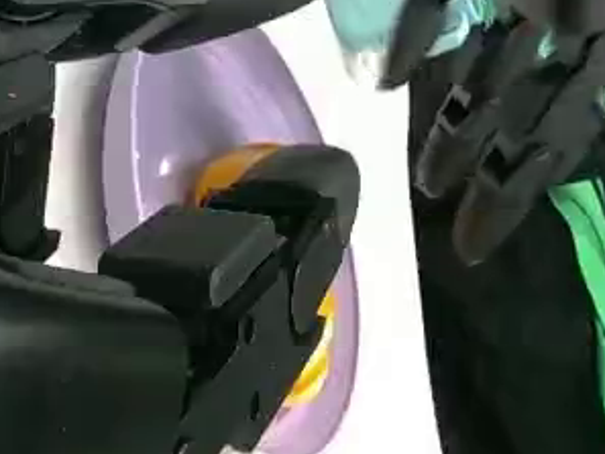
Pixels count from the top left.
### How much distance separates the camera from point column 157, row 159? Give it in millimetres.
311 mm

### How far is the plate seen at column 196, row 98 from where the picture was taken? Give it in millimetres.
346 mm

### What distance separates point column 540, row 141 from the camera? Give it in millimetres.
227 mm

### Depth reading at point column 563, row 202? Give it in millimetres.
1083 mm

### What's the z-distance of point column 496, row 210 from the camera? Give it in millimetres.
236 mm

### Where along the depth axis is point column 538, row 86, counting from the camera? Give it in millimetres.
221 mm

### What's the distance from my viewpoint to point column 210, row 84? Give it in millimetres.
361 mm

